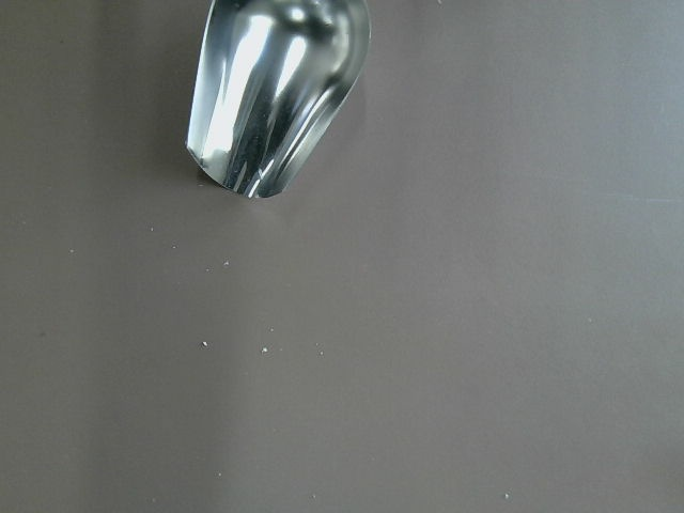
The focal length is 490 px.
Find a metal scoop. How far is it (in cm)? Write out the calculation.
Location: (273, 96)
Edge pixels: (196, 79), (341, 105)
Apparent span = √((341 - 196)² + (105 - 79)²) = 147 px
Physical span ≈ 8.9 cm
Depth = focal length × physical span / apparent span = 490 × 8.9 / 147 = 29.7 cm
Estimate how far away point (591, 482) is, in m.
0.336
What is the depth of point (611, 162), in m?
0.337
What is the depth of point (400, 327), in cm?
33.1
